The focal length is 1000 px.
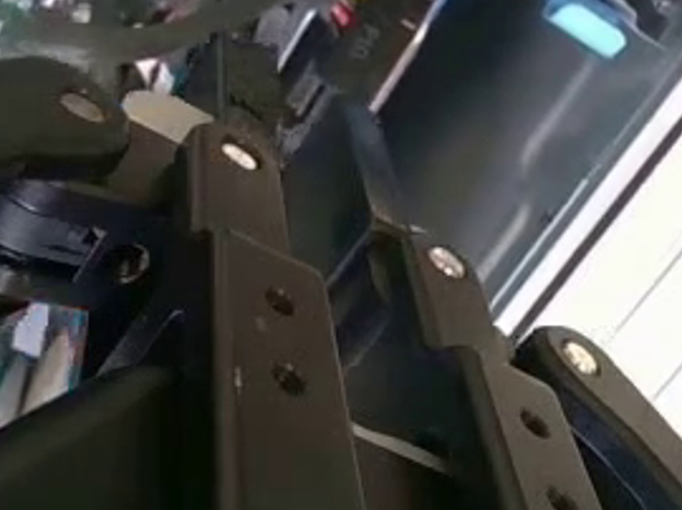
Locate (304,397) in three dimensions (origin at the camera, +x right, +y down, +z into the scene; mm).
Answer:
(-3, 12, 83)

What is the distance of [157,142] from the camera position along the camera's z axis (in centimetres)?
12.0

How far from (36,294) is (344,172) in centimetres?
5.1

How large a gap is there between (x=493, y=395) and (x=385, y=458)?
0.042ft

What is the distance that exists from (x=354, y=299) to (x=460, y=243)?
0.427ft

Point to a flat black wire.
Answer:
(205,21)

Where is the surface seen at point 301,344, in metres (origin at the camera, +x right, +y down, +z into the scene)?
(-0.004, 0.008, 0.089)

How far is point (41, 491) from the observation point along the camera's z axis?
7.1 cm

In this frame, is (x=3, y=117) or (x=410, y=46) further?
(x=410, y=46)

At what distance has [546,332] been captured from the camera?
12.1 cm

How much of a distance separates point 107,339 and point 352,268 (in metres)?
0.034

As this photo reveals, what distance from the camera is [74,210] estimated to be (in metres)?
0.106

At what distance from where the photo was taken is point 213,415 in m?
0.077

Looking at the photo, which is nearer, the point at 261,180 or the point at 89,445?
the point at 89,445

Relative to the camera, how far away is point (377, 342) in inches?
4.60

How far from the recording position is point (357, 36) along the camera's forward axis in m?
0.194

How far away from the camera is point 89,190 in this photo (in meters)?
0.106
